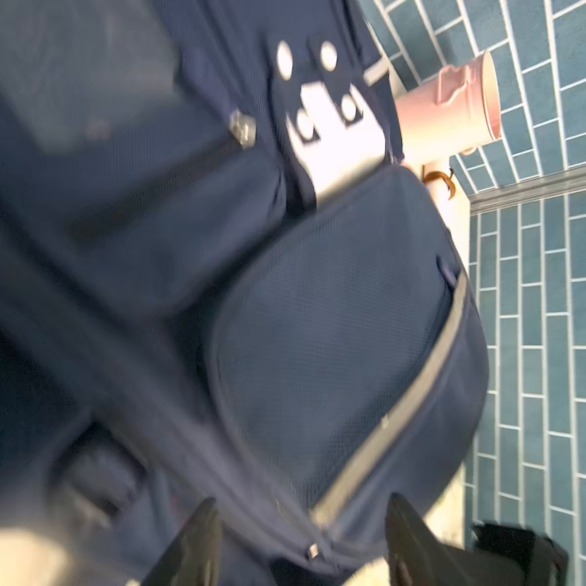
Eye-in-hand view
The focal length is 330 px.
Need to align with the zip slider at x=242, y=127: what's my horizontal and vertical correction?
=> 2.6 cm to the left, 9.4 cm up
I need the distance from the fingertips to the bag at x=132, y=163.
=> 12.4 cm
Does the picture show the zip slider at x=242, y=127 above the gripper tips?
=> yes
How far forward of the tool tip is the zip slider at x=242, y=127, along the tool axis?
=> 12.0 cm
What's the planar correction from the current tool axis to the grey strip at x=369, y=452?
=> 3.9 cm to the right, 5.2 cm down
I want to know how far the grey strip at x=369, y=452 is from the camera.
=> 17.6 cm
